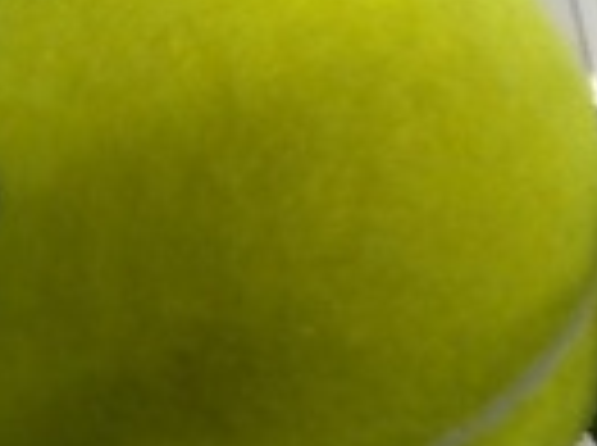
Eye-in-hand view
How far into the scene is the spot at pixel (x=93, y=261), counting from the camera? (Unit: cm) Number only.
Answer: 6.4
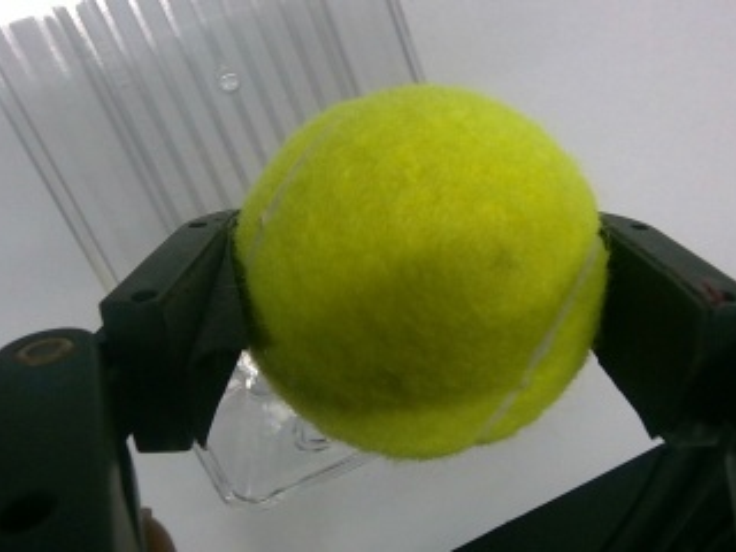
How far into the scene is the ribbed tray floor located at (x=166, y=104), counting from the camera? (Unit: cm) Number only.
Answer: 19.1
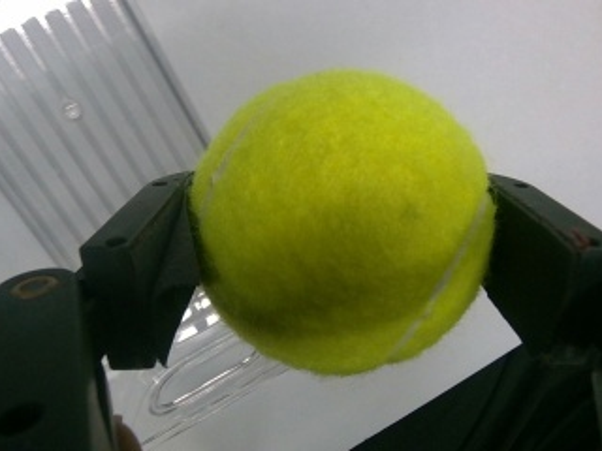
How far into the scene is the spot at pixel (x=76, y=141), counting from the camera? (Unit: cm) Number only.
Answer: 19.3
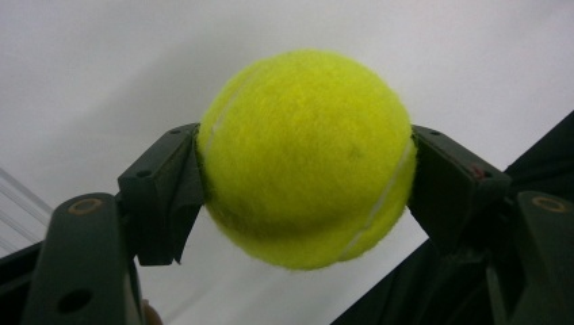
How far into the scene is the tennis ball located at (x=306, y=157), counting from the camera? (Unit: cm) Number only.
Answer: 6.1
